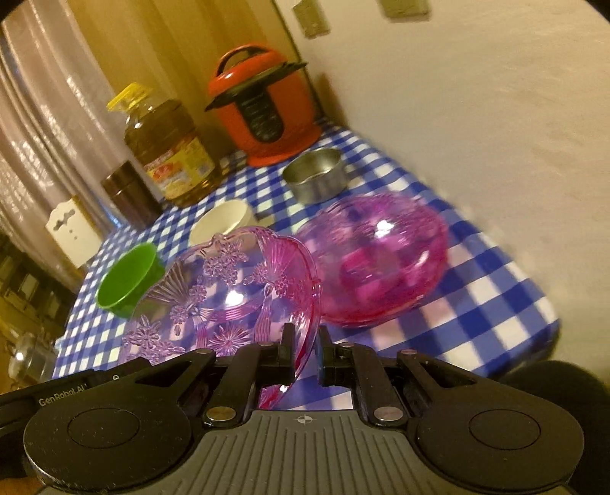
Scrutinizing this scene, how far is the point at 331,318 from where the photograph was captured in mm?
249

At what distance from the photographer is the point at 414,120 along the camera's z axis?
0.334 metres

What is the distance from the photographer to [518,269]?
242mm

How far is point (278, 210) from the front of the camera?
497 mm

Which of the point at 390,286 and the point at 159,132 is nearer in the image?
the point at 390,286

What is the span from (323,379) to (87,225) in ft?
5.769

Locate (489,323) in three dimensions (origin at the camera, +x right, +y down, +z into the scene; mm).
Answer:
(175, 56, 223)

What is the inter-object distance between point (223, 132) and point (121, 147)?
111.8 cm

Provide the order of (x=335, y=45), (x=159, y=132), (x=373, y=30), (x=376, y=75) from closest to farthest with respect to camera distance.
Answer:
(x=373, y=30)
(x=376, y=75)
(x=335, y=45)
(x=159, y=132)

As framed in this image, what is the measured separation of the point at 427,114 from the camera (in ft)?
0.973

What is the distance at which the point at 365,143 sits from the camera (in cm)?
54.6

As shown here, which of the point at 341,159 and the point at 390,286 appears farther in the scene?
the point at 341,159

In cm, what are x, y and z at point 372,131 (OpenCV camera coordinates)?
(13.5, -26.1, 50.7)

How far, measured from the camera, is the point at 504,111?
17.1 cm

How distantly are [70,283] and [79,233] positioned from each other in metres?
0.926

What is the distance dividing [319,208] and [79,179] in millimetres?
1784

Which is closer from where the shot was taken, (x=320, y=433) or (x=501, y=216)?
(x=320, y=433)

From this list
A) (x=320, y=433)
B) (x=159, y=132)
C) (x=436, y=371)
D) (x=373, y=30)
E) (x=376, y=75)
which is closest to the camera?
(x=320, y=433)

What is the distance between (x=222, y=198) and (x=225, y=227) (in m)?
0.168

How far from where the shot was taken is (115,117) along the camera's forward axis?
4.073 ft

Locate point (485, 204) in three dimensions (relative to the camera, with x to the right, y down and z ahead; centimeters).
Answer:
(20.7, -6.8, 27.3)

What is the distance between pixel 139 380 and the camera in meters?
0.066

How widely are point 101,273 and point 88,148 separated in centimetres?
123.6
